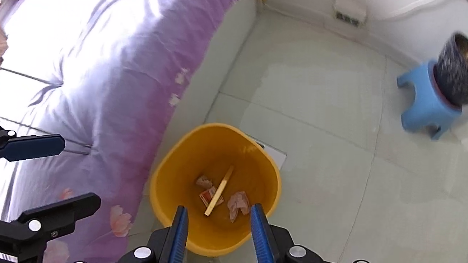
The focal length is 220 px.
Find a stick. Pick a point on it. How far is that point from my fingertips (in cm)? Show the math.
Where the fingertips would meet: pixel (223, 216), depth ≈ 12.9 cm
Stick: pixel (228, 173), depth ≈ 57.7 cm
Forward = object depth − fingertip depth = 57.7 − 12.9 = 44.8 cm
Right of the fingertips ≈ 1.8 cm
Down from the fingertips ≈ 1.2 cm
Straight-line distance = √(forward² + right² + down²) = √(44.8² + 1.8² + 1.2²) = 44.9 cm
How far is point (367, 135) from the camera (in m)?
0.71
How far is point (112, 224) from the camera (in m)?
0.37
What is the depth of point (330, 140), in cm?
72.8
